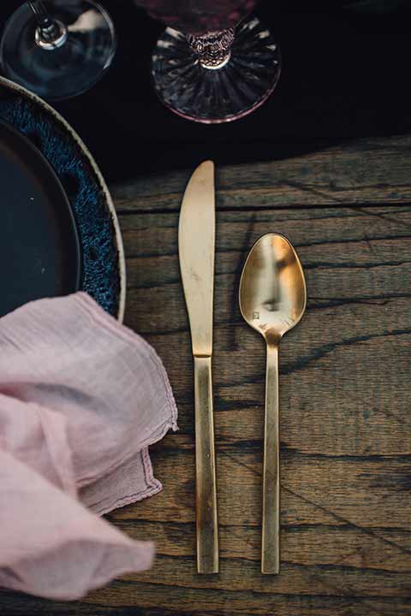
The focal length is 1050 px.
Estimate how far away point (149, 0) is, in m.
0.531
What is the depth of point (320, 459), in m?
0.569
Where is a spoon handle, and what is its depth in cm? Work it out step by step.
Location: (271, 470)
Opposite edges: (270, 572), (273, 343)
Size in pixels = sqrt((273 - 270)^2 + (572 - 343)^2) = 229 px
Actual size ≈ 12.2 cm
Depth = focal length * actual size / size in pixels = 1050 * 12.2 / 229 = 55.9 cm
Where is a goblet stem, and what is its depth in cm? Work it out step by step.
Location: (212, 48)
Opposite edges: (194, 51), (232, 44)
Size in pixels = sqrt((232 - 194)^2 + (51 - 44)^2) = 39 px
Actual size ≈ 2.3 cm
Depth = focal length * actual size / size in pixels = 1050 * 2.3 / 39 = 61.9 cm
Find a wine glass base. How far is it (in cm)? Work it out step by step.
Location: (218, 82)
Opposite edges: (155, 85), (280, 65)
Size in pixels = sqrt((280 - 155)^2 + (85 - 65)^2) = 127 px
Actual size ≈ 7.6 cm
Depth = focal length * actual size / size in pixels = 1050 * 7.6 / 127 = 62.8 cm
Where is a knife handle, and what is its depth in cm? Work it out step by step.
Location: (205, 468)
Opposite edges: (203, 357), (208, 572)
Size in pixels = sqrt((208 - 203)^2 + (572 - 357)^2) = 215 px
Actual size ≈ 11.6 cm
Depth = focal length * actual size / size in pixels = 1050 * 11.6 / 215 = 56.7 cm
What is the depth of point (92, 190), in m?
0.565
